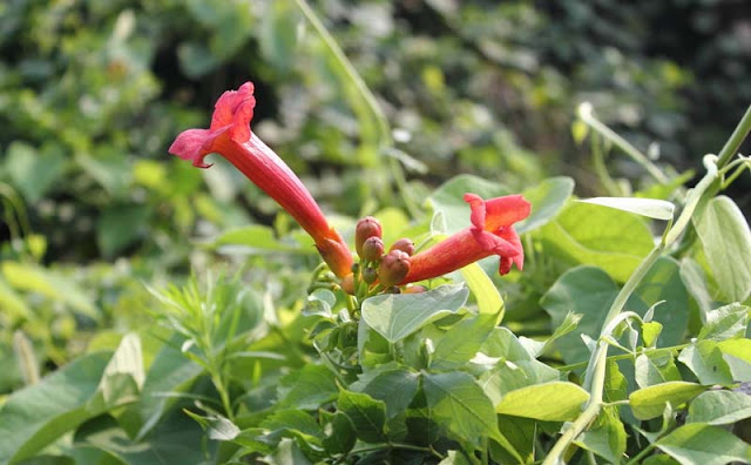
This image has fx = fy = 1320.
Question: How far is the flower petal at column 235, row 113 from where the picture was taken in mm?
Answer: 421

Question: What distance is the green stem at column 621, row 143 from the camera at in mm?
Answer: 563

Question: Let me know the depth of the spot at column 715, row 217. Measure in mm.
Answer: 451

Question: distance from the flower petal at column 235, row 113 to the bud cluster at column 378, row 260 in mm?
Answer: 67

Question: What is the depth value of the bud cluster in mm?
Answer: 405

Question: Estimate how far from the lens the flower tube at column 261, row 169 is. Measure in mm.
Answer: 435

Question: I need to know: is the spot at column 584, row 304 nearer the camera than the spot at column 339, row 364 is?
Answer: No

